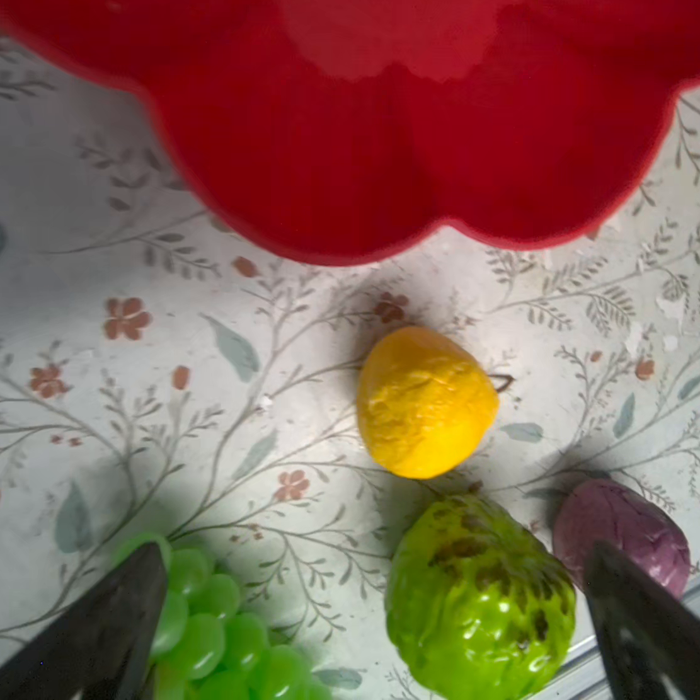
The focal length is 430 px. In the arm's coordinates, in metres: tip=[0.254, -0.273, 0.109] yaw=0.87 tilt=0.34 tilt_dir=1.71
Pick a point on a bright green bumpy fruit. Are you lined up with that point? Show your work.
Bright green bumpy fruit: pixel (479, 601)
Going straight down, the gripper lands at: (316, 397)
Gap right in the image ≈ 0.051 m
Gap up in the image ≈ -0.055 m
Image right, in the arm's axes = (cos(yaw), sin(yaw)) = (cos(0.87), sin(0.87)) = (0.645, 0.764)
Image up, in the arm's axes = (-sin(yaw), cos(yaw)) = (-0.764, 0.645)
Move = gap right × image right + gap up × image up = 0.051 × (0.645, 0.764) + (-0.055) × (-0.764, 0.645) = (0.075, 0.003) m
Goal = tip + move = (0.254, -0.273) + (0.075, 0.003) = (0.329, -0.270) m
Distance to move = √(0.075² + 0.003²) = 0.075 m
Lined up (within 0.02 m)? 0.075 ≥ 0.02, so no
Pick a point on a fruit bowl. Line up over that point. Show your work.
Fruit bowl: pixel (378, 92)
Going straight down, the gripper lands at: (316, 397)
Gap right in the image ≈ 0.025 m
Gap up in the image ≈ 0.114 m
Image right, in the arm's axes = (cos(yaw), sin(yaw)) = (cos(0.87), sin(0.87)) = (0.645, 0.764)
Image up, in the arm's axes = (-sin(yaw), cos(yaw)) = (-0.764, 0.645)
Move = gap right × image right + gap up × image up = 0.025 × (0.645, 0.764) + 0.114 × (-0.764, 0.645) = (-0.071, 0.093) m
Goal = tip + move = (0.254, -0.273) + (-0.071, 0.093) = (0.183, -0.180) m
Distance to move = √((-0.071)² + 0.093²) = 0.117 m
Lined up before moving (within 0.02 m)? 0.117 ≥ 0.02, so no
